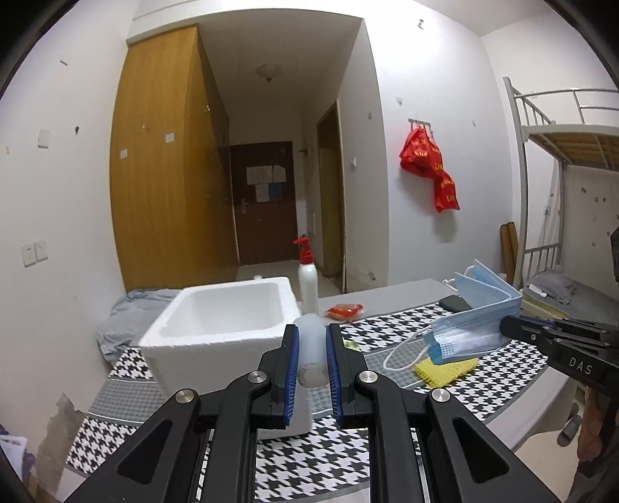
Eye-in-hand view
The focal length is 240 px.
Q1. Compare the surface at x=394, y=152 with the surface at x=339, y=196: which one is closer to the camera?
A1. surface at x=394, y=152

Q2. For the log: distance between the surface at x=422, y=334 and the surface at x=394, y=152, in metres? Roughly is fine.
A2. 1.3

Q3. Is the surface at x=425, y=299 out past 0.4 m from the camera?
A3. Yes.

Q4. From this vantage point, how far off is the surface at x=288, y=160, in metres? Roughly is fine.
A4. 3.7

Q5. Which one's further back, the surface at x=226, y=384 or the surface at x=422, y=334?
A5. surface at x=422, y=334

